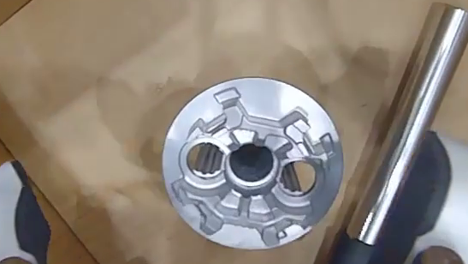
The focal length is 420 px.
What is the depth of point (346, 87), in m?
0.184
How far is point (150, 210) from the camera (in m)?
0.202
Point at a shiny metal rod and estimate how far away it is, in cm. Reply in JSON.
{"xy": [414, 114], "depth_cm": 17.5}
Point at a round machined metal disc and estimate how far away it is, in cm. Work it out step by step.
Position in the image: (251, 171)
Edge pixels: (162, 163), (342, 163)
Span in pixels = 342 - 162 = 180 px
Physical span ≈ 5.9 cm
Depth = focal length * physical span / span in pixels = 420 * 5.9 / 180 = 13.8 cm
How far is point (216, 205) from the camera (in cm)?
13.8
